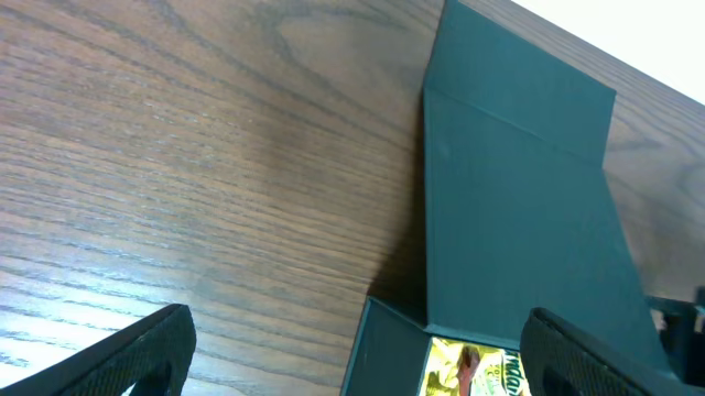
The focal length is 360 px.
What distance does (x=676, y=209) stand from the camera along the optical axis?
0.377m

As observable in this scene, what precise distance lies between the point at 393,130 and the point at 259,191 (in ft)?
0.356

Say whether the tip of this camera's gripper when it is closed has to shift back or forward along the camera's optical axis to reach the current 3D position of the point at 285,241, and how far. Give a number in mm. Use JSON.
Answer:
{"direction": "forward", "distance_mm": 146}

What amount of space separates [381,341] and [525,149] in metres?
0.191

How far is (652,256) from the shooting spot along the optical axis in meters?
0.363

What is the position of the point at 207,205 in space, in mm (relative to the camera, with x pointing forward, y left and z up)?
(225, 93, -4)

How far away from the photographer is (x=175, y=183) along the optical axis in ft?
0.719

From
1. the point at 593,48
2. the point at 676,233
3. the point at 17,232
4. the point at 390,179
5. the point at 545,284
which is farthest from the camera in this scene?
the point at 676,233

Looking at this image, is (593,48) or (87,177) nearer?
(87,177)

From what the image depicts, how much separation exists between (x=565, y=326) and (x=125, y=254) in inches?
8.84

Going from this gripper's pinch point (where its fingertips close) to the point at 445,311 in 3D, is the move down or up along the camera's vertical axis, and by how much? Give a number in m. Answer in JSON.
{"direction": "down", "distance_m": 0.026}

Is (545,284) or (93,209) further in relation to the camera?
(545,284)

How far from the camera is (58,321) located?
19.8 cm

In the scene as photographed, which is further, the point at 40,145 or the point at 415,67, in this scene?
the point at 415,67

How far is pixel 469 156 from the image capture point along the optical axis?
25.6cm

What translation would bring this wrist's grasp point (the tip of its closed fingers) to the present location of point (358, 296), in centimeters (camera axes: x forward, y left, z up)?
(16.2, -0.4, -3.7)

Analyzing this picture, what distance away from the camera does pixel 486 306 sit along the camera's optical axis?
20.1cm

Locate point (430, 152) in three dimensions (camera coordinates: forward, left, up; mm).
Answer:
(241, -50, 31)

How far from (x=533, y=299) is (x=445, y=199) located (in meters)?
0.082

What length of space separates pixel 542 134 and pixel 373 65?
0.163m

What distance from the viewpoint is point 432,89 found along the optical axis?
0.901 ft

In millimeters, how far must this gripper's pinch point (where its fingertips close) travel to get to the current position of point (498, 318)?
138

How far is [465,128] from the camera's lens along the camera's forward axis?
26.9 centimetres

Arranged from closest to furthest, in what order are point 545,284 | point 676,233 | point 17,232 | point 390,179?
point 17,232, point 545,284, point 390,179, point 676,233

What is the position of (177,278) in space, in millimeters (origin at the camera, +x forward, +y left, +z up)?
(219, 109, -49)

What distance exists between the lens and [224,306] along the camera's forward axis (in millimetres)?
227

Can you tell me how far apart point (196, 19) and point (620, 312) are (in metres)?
0.348
